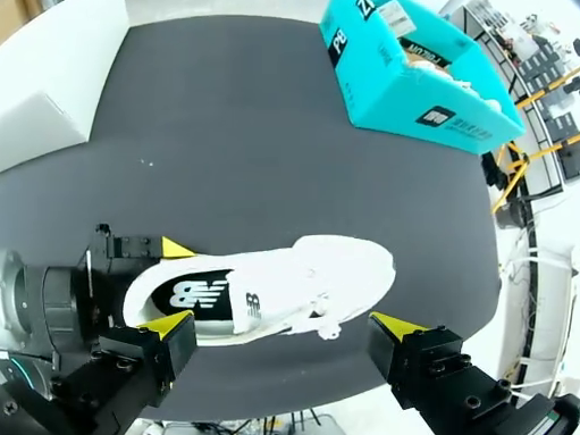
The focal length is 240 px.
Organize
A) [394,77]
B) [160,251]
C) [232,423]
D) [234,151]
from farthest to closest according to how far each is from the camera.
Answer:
[232,423], [234,151], [394,77], [160,251]

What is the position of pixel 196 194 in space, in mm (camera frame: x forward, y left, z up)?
(277, 113, 29)

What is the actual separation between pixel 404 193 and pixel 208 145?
30.1 cm

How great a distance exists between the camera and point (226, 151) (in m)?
0.297

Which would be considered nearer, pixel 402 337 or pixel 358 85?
pixel 402 337

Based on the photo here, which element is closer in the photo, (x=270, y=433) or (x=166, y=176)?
(x=166, y=176)

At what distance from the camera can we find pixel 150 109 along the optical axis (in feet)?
0.929

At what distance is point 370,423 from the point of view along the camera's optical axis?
96.0cm

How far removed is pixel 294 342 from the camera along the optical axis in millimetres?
269

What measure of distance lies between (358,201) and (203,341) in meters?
0.260

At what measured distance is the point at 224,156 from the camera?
29.5cm

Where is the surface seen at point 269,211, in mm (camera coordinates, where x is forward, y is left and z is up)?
(294, 25, 7)

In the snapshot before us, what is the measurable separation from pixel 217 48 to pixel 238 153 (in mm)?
225

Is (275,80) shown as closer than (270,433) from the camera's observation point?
Yes

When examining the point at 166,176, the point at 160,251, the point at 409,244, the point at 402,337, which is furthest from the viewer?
the point at 409,244

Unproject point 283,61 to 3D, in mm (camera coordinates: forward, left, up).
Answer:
(352, 10, 269)

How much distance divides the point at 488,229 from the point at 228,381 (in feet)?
1.911

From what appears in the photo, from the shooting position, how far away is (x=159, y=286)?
204 millimetres

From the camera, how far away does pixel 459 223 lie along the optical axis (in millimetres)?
380

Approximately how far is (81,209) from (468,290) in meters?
0.662

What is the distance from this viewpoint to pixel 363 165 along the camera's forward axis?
1.126 feet

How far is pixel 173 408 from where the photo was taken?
0.693 ft

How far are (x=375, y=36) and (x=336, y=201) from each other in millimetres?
243
